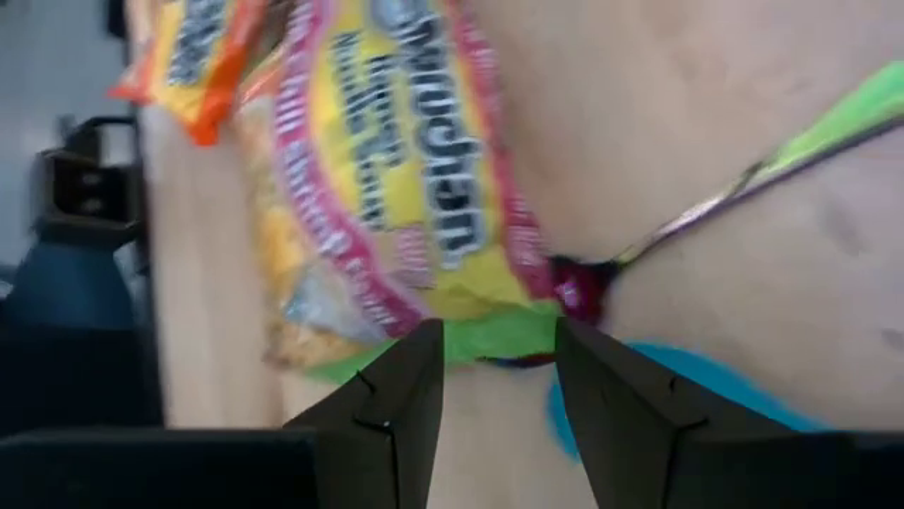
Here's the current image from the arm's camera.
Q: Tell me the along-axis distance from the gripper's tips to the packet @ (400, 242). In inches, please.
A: Only counting the approach direction, the packet @ (400, 242) is forward of the fingertip plane by 0.7 inches.
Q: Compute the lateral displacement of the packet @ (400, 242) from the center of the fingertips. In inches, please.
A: I need to move sideways to line up with the packet @ (400, 242), and the move is 1.0 inches left.
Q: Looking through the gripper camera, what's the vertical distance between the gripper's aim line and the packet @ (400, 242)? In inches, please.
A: To line the gripper up with the packet @ (400, 242) in its own frame, it must move 0.7 inches up.
